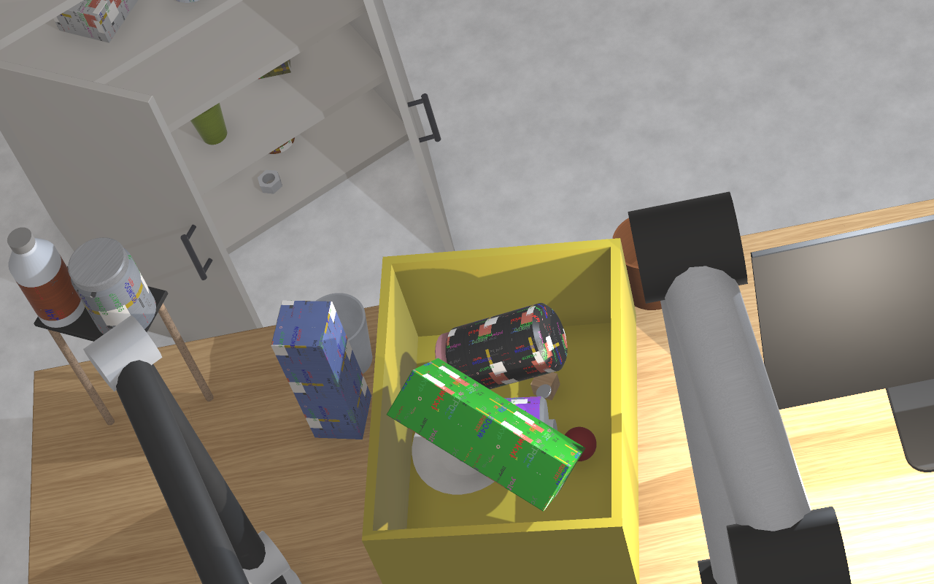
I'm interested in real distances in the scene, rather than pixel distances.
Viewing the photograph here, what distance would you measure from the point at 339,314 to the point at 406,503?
0.921 ft

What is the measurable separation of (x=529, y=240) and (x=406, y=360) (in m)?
1.057

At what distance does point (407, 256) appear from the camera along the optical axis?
8.465ft

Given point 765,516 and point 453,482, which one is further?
point 453,482

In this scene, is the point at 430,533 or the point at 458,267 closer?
the point at 430,533

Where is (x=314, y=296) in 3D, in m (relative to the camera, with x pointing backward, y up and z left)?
(-3.671, -0.007, 0.271)

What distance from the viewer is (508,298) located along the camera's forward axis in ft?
8.633

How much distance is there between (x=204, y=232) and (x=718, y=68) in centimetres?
107.0

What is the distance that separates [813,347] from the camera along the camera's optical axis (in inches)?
93.02

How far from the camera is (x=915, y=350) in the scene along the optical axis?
239.3cm

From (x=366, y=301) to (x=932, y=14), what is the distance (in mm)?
1167

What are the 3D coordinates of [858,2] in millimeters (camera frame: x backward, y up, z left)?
(-3826, 538, -727)

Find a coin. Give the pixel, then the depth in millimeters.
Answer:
(543, 390), 2498 millimeters

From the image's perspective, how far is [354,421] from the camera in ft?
8.548

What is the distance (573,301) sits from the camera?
8.638ft

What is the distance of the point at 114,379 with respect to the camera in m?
2.145

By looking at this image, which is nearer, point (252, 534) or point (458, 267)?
point (252, 534)

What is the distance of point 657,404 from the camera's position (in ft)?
8.500

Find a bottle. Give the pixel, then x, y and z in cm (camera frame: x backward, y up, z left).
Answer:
(43, 279), at (-244.4, 1.5, 50.3)
